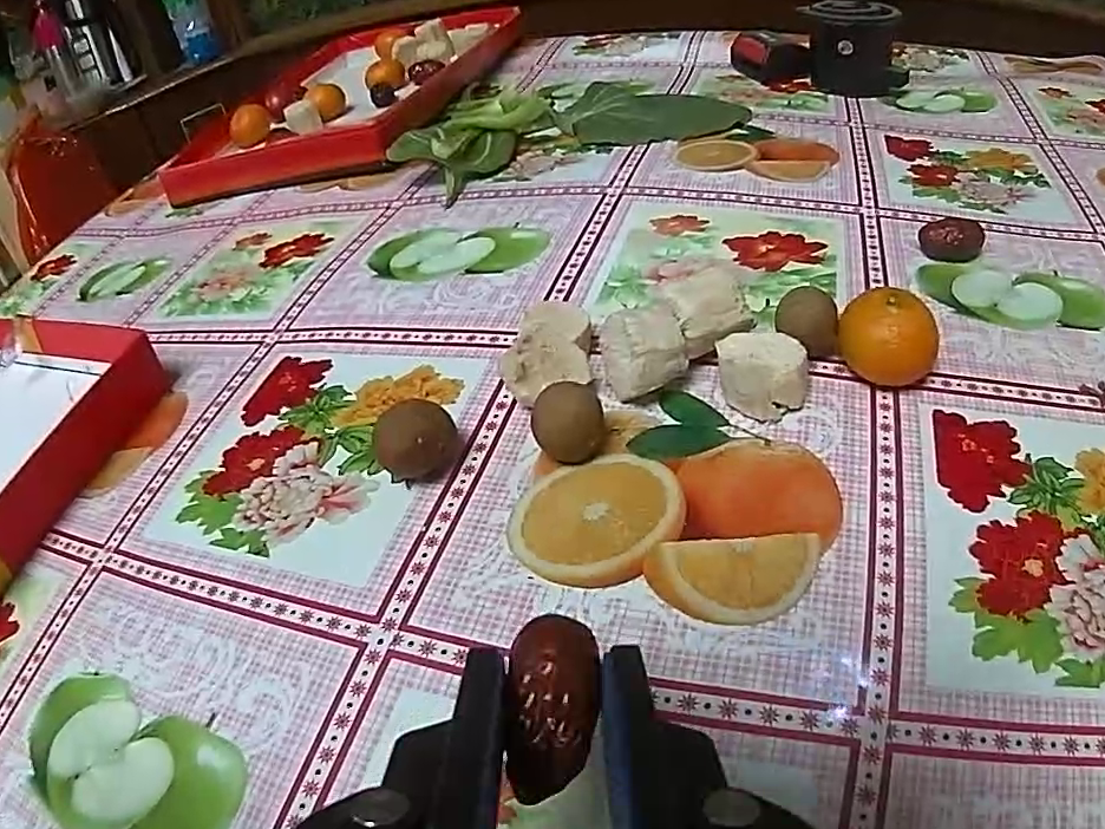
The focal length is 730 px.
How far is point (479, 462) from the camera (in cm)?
22.1
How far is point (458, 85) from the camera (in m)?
0.467
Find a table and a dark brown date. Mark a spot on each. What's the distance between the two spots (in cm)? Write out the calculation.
Table: pixel (1086, 771), depth ≈ 12.1 cm
Dark brown date: pixel (551, 707), depth ≈ 11.4 cm
Difference in the image plane ≈ 12.4 cm
Depth difference = 12.1 − 11.4 = 0.7 cm
Straight-line distance = √(difference in the image plane² + depth difference²) = √(12.4² + 0.7²) = 12.4 cm
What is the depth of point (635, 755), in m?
0.090
